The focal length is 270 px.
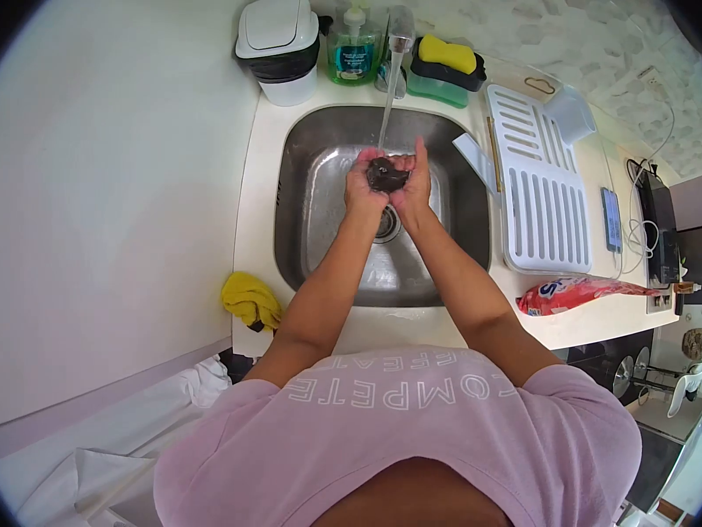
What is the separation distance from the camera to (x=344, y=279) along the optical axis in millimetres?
367

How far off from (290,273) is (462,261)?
0.38 metres

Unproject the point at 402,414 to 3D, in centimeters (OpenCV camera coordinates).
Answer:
(3.8, 11.1, 17.4)

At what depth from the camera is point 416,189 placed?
0.40 metres

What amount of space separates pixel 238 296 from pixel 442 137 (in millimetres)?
510

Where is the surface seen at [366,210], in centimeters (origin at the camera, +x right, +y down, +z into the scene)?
(2.2, -7.8, 39.1)

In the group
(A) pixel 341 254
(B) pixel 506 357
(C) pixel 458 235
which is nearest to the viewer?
(B) pixel 506 357

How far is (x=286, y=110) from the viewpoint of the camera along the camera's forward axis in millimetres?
445

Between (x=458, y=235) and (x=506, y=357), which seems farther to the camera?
(x=458, y=235)

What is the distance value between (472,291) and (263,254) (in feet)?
1.06

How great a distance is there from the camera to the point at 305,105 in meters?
0.45

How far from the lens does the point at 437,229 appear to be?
15.15 inches

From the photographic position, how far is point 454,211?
60.2cm

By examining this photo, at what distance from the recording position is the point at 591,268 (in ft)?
1.28

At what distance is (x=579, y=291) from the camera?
27.2 centimetres

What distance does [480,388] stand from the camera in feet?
0.59

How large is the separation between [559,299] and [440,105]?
17.05 inches

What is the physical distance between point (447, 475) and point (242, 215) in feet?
1.47

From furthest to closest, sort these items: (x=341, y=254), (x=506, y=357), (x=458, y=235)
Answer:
(x=458, y=235) → (x=341, y=254) → (x=506, y=357)

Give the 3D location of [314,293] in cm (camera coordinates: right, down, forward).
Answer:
(-4.9, 4.0, 35.8)

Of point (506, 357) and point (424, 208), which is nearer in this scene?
point (506, 357)

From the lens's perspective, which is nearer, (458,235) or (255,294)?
(255,294)

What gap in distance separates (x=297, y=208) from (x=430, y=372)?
501 millimetres
